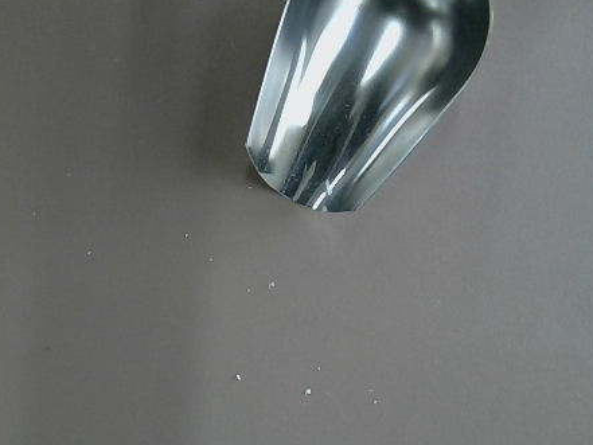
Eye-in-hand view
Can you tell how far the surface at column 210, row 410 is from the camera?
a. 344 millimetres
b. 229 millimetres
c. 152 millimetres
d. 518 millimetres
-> a
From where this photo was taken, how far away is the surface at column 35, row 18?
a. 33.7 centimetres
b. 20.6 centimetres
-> a
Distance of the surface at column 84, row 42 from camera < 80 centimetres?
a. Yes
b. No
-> a
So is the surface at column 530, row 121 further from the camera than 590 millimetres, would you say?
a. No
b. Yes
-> a
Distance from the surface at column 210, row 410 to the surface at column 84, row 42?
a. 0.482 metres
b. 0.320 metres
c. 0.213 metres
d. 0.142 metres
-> c
